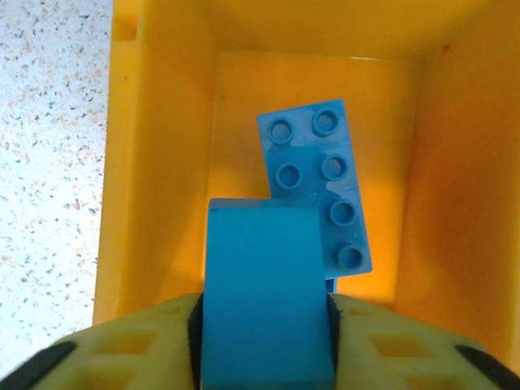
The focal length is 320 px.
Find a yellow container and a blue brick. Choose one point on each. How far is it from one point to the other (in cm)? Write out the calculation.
Yellow container: at (423, 72), depth ~ 14.3 cm
Blue brick: at (305, 140), depth ~ 11.3 cm
Difference in the image plane ~ 6.8 cm
Depth difference = 14.3 - 11.3 = 3.0 cm
Total distance = sqrt(difference in the image plane**2 + depth difference**2) = sqrt(6.8**2 + 3.0**2) = 7.4 cm
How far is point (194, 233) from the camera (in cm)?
14.3
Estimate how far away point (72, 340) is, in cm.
6.3
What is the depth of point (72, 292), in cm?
17.1
